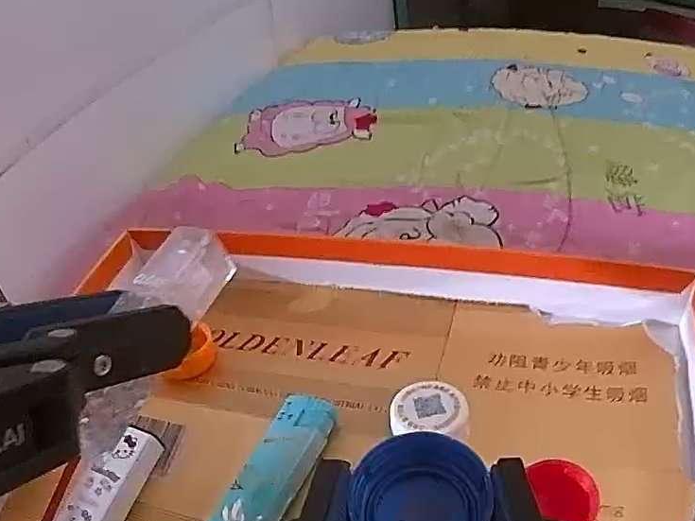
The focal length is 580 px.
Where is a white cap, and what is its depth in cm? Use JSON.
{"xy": [430, 408], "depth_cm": 21.5}
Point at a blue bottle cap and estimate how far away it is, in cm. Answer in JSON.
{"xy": [421, 508], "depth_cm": 11.9}
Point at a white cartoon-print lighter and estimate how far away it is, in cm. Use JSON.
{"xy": [99, 498], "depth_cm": 19.5}
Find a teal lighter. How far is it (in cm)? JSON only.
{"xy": [265, 484], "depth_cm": 19.8}
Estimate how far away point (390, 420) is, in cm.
22.9
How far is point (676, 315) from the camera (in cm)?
25.0
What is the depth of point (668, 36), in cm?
147.3
